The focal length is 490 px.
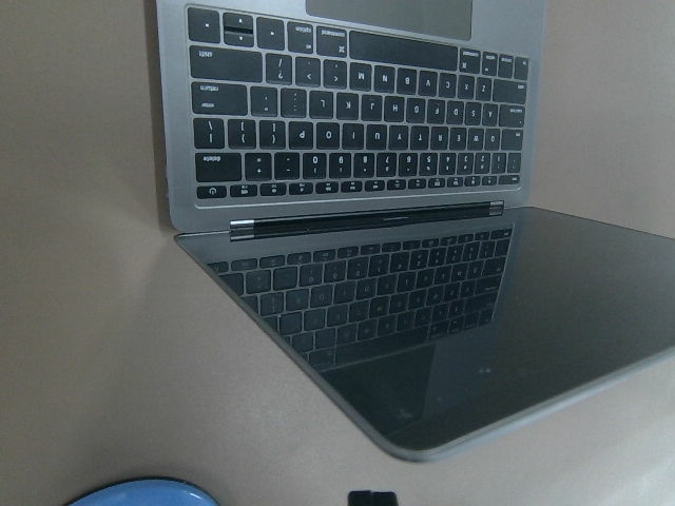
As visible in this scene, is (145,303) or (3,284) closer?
(3,284)

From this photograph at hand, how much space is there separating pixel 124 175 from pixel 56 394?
0.12 meters

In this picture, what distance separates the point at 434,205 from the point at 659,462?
0.62 meters

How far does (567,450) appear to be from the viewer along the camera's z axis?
1.846ft

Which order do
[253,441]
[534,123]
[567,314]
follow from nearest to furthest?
[567,314] < [253,441] < [534,123]

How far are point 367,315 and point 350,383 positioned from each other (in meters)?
0.05

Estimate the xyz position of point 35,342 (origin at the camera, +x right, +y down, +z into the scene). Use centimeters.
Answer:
(-15.8, 4.5, 25.5)

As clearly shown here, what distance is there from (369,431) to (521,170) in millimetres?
353

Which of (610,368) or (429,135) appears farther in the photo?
(429,135)

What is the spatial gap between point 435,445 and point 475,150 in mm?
310

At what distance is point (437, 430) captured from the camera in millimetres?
118

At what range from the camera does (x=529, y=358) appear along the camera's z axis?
15.6cm

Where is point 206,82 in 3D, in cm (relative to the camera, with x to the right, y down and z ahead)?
(-7.2, -9.4, 26.7)

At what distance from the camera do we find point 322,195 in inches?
12.55

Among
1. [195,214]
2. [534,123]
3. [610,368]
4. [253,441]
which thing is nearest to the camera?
[610,368]

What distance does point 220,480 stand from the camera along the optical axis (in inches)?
12.96

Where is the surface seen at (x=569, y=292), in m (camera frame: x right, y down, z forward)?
(0.102, 0.016, 0.216)

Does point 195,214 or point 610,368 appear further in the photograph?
point 195,214

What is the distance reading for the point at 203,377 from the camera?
1.013 feet

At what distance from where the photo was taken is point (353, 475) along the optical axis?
0.39 metres

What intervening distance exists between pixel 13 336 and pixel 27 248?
0.153ft

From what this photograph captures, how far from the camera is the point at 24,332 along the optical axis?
252 mm

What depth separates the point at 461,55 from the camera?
357mm
